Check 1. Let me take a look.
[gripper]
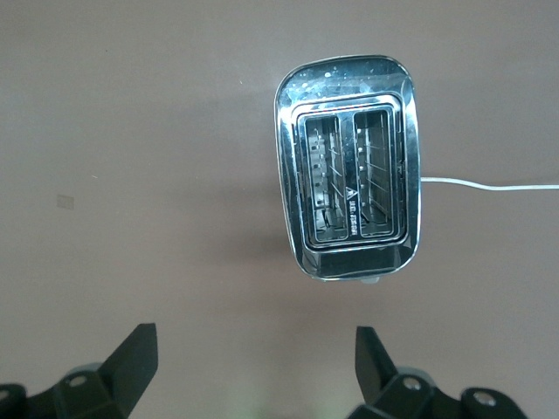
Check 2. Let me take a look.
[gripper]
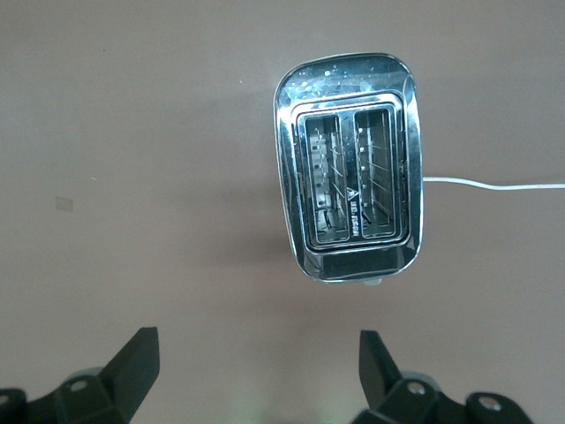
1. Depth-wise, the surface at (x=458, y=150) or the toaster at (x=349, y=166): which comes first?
toaster at (x=349, y=166)
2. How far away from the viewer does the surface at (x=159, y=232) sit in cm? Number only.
59
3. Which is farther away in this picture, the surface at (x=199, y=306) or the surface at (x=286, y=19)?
surface at (x=199, y=306)
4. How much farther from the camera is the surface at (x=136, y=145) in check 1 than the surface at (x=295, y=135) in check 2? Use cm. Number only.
19
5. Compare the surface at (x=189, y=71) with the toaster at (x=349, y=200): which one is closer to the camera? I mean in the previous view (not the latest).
toaster at (x=349, y=200)
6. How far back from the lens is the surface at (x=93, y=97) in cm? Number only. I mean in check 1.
54
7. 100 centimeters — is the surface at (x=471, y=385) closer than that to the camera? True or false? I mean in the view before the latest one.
True.
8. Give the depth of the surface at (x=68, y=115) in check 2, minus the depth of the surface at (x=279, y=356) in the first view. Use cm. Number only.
-10
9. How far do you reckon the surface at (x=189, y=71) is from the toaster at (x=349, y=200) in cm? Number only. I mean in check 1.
34
